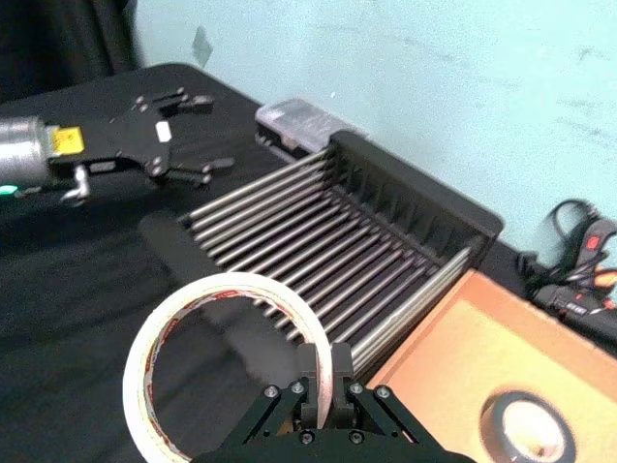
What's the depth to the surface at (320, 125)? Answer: Roughly 21.7 inches from the viewpoint.
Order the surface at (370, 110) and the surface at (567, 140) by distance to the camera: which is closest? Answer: The surface at (567, 140) is the nearer one.
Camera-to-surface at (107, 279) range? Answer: 15.5 inches from the camera.
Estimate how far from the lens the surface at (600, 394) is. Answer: Somewhere near 13.1 inches.
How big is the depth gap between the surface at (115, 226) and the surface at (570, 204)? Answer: 2.4 inches behind.
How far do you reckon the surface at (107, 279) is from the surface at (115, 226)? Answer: That's roughly 3.2 inches.
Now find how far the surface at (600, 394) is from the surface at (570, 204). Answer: Somewhere around 7.2 inches.
